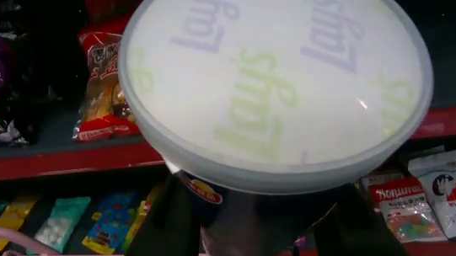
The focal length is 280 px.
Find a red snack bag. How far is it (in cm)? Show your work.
Position in the image: (398, 196)
Edges: (392, 181), (419, 240)
Size in the image = sqrt((419 - 392)**2 + (240 - 181)**2) = 65 px
True size ~ 16.0 cm
Depth = focal length * true size / size in the image = 280 * 16.0 / 65 = 68.9 cm
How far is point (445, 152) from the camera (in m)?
0.765
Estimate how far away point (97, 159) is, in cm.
50.4
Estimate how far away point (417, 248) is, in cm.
67.1
